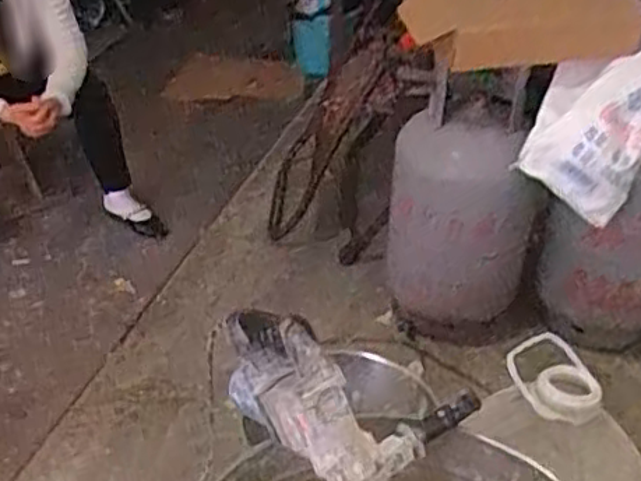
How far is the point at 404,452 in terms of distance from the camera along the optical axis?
107.4 cm

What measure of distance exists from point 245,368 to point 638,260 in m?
1.17

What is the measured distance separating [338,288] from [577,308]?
639mm

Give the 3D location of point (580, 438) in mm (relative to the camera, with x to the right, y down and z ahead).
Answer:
(392, 305, 1299)

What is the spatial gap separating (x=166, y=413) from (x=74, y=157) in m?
1.18

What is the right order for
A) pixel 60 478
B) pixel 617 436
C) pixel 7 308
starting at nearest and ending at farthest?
pixel 617 436
pixel 60 478
pixel 7 308

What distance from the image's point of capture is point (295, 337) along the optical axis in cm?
98.3

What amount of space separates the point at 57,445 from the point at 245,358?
89.2 cm

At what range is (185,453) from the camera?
1753 millimetres

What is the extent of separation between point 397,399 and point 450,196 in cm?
61.0

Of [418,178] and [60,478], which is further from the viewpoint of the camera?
[418,178]

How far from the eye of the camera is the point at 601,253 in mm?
1954

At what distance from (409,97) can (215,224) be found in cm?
83.4

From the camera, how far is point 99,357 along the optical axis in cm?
201.2

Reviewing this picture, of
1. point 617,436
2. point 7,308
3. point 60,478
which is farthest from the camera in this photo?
point 7,308

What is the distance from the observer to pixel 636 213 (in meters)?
1.90

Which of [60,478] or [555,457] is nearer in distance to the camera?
[555,457]

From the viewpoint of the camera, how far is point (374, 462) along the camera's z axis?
1.04 meters

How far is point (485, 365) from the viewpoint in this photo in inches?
84.79

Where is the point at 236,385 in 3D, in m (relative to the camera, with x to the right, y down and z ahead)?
(-0.119, 0.206, 1.146)

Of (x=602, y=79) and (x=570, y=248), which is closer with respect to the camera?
(x=602, y=79)

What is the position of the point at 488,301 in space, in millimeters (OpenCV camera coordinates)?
(410, 155, 2109)

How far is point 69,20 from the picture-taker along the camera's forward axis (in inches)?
94.32
